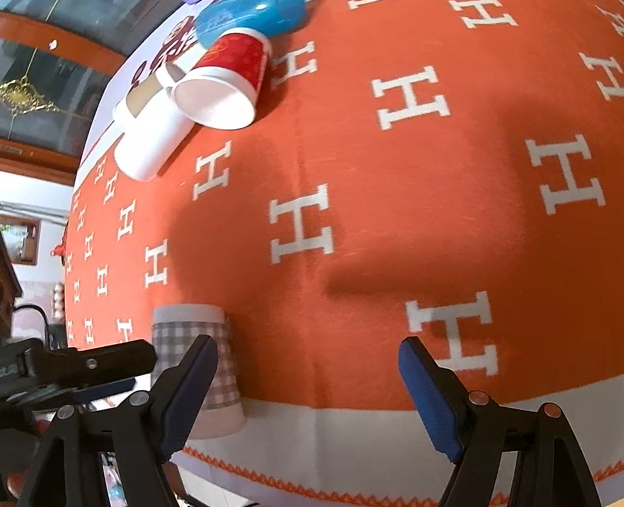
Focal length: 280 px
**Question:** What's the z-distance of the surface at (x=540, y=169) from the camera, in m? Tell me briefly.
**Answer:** The distance from the camera to the surface at (x=540, y=169) is 0.116 meters.

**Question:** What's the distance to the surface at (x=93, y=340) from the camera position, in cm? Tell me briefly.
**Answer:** The distance from the camera to the surface at (x=93, y=340) is 35.6 centimeters.

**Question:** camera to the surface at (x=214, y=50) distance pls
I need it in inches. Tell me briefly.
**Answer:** Seen from the camera, the surface at (x=214, y=50) lies at a depth of 6.9 inches.

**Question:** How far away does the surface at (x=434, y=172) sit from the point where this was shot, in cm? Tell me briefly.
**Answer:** The camera is separated from the surface at (x=434, y=172) by 14.8 centimeters.

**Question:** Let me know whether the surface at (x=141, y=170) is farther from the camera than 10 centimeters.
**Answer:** Yes

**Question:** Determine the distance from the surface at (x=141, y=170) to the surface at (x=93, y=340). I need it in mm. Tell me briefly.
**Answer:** Measured in 3D, the distance from the surface at (x=141, y=170) to the surface at (x=93, y=340) is 318 millimeters.

